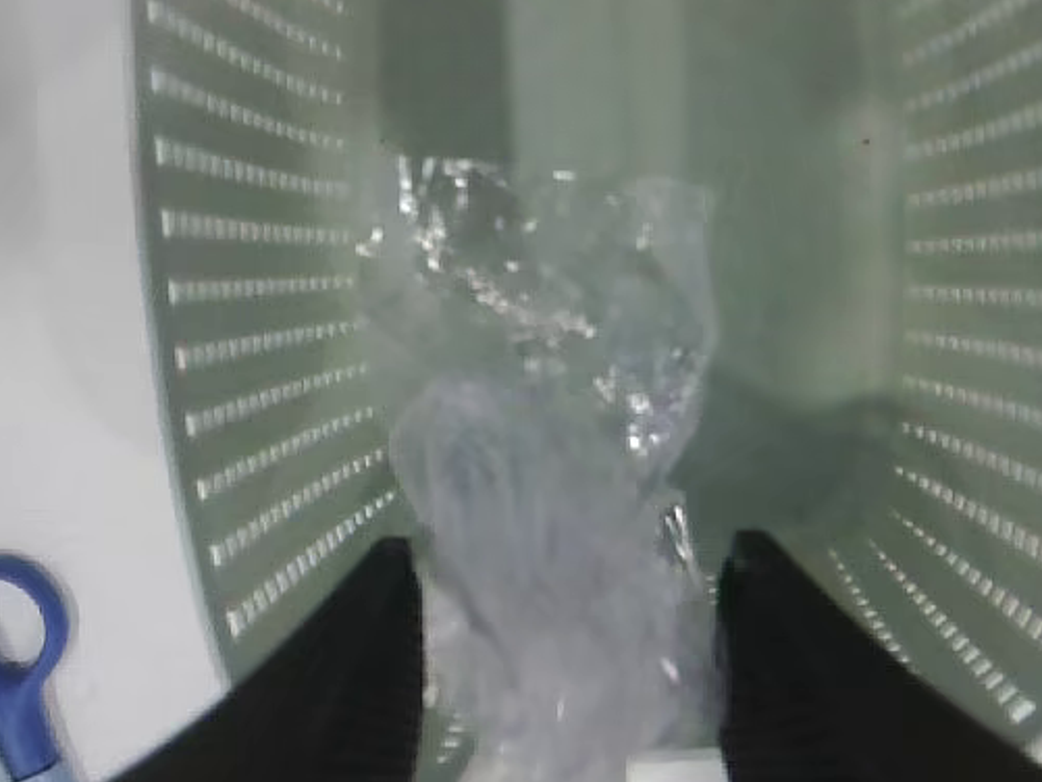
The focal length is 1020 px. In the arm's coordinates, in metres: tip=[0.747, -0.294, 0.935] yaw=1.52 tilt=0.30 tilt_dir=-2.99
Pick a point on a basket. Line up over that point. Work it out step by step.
Basket: pixel (988, 306)
Spot straight below the gripper: (587, 386)
Error right in the picture ~ 0.082 m
Error up in the picture ~ 0.022 m
Picture right, in the arm's axes = (cos(yaw), sin(yaw)) = (cos(1.52), sin(1.52)) = (0.051, 0.999)
Picture up, in the arm's axes = (-sin(yaw), cos(yaw)) = (-0.999, 0.051)
Move = error right * picture right + error up * picture up = 0.082 * (0.051, 0.999) + 0.022 * (-0.999, 0.051) = (-0.018, 0.083) m
Target = tip + move = (0.747, -0.294) + (-0.018, 0.083) = (0.729, -0.211) m
Distance to move = sqrt((-0.018)**2 + 0.083**2) = 0.085 m
Already lined up (within 0.02 m)? 0.085 >= 0.02, so no
